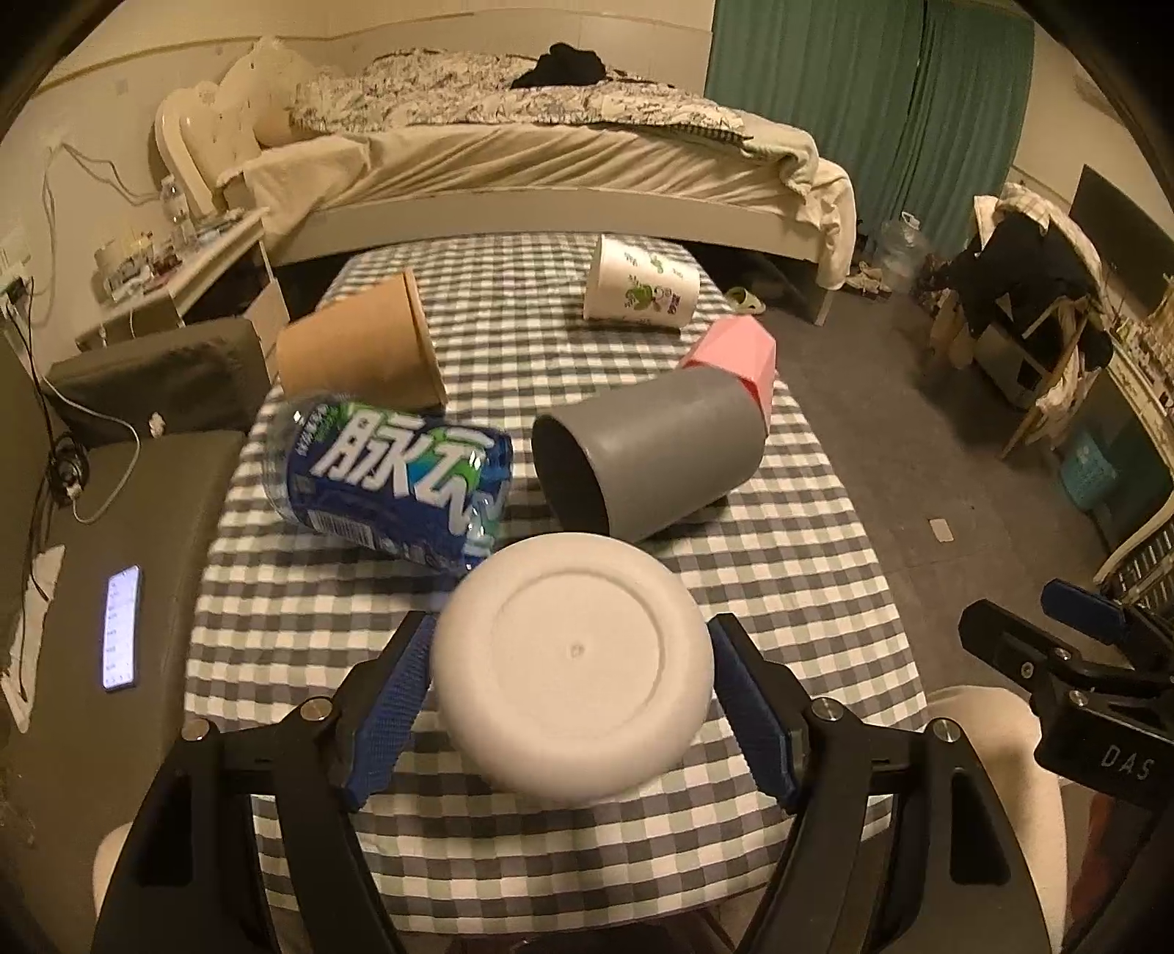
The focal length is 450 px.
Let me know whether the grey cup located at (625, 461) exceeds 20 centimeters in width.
No
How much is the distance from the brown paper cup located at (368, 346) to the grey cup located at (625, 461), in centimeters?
14.7 centimeters
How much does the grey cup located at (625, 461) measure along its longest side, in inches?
4.5 inches
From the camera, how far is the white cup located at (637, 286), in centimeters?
30.0 centimeters
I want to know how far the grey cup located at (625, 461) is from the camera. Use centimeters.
17.5 centimeters
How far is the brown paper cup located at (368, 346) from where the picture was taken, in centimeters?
20.9 centimeters
